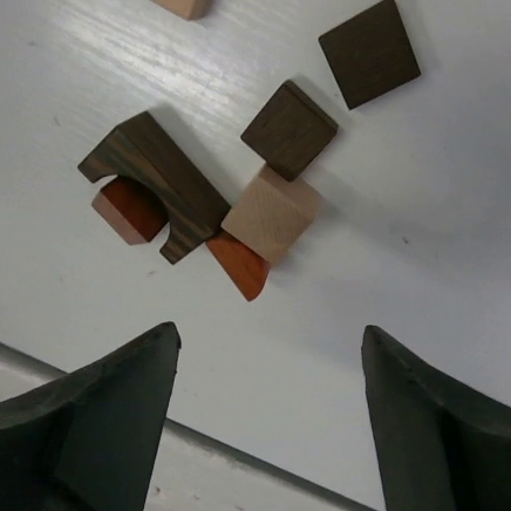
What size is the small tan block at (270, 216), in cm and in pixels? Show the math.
Actual span ≈ 3.7 cm
Edges: (248, 246), (298, 179)
Span in the image = √((298 - 248)² + (246 - 179)²) = 84 px
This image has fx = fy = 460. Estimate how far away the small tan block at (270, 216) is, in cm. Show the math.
Depth = focal length · actual span / span in the image = 460 · 3.7 / 84 = 20.3 cm
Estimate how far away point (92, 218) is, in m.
0.245
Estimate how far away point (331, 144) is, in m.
0.204
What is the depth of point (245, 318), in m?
0.263
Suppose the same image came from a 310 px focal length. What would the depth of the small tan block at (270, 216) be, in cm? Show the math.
Depth = focal length · actual span / span in the image = 310 · 3.7 / 84 = 13.7 cm
